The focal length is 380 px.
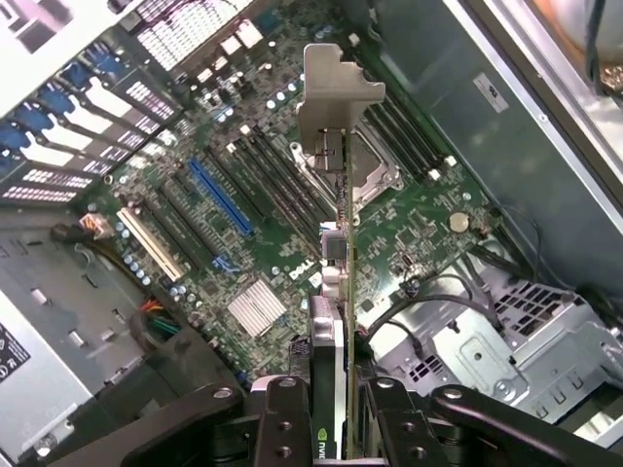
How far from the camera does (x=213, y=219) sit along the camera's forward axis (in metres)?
0.380

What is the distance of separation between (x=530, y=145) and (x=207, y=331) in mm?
324

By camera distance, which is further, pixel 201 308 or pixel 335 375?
pixel 201 308

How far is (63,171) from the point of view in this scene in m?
0.315

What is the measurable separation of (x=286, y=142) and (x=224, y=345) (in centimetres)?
21.2

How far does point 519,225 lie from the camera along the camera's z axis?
370mm

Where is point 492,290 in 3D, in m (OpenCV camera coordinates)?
(0.193, 0.056, 0.405)

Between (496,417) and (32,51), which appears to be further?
(32,51)

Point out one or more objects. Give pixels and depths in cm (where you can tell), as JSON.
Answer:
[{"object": "motherboard", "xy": [264, 244], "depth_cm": 38.1}, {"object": "drive cage", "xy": [487, 361], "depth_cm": 30.9}, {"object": "gpu", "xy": [338, 264]}]

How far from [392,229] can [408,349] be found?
0.429 ft

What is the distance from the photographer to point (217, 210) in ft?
1.244

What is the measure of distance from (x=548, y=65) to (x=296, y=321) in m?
0.380

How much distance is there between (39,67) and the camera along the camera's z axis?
0.224 meters

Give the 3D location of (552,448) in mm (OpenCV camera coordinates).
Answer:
(49, 43, 77)

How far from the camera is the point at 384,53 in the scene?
1.207 feet

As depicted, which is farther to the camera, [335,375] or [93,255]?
[93,255]

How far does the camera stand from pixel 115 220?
0.378 meters

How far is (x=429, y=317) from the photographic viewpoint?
15.76 inches
